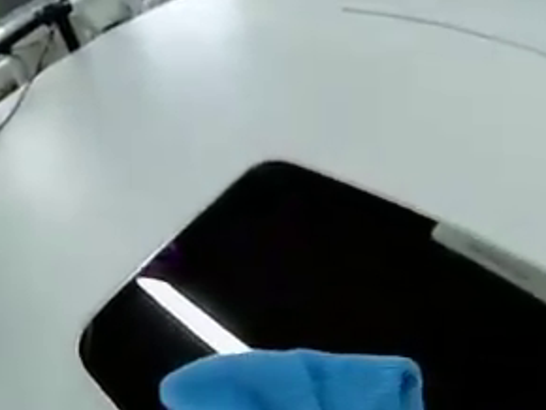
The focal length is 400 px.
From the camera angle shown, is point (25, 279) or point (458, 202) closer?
point (458, 202)

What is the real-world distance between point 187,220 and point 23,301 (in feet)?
0.388

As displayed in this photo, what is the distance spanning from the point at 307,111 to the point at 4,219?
0.864 ft

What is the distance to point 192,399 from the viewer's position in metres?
0.118

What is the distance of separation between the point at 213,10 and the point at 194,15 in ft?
0.105

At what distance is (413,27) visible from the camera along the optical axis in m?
0.407

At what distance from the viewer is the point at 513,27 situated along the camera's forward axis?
0.399 metres

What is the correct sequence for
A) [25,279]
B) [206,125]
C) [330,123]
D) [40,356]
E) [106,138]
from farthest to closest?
1. [106,138]
2. [206,125]
3. [330,123]
4. [25,279]
5. [40,356]

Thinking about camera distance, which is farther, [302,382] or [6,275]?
[6,275]

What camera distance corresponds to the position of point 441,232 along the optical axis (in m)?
0.179

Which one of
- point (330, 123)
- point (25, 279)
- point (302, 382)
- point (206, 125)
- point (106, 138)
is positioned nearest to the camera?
point (302, 382)

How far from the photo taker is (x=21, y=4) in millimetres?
701

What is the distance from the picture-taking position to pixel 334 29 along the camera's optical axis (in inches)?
16.85

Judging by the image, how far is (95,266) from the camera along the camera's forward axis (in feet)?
0.712

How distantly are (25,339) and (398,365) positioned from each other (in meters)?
0.198

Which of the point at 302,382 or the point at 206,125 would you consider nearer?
the point at 302,382

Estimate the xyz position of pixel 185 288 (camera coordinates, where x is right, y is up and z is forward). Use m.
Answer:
(-0.042, -0.039, 0.185)

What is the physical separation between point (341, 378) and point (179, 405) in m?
0.054

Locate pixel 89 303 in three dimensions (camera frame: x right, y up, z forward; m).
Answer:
(-0.101, -0.050, 0.197)

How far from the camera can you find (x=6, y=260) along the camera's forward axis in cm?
24.4

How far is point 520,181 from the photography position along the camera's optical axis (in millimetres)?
203

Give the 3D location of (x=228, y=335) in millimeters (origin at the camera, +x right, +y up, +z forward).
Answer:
(-19, -55, 161)

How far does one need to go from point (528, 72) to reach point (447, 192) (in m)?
0.212
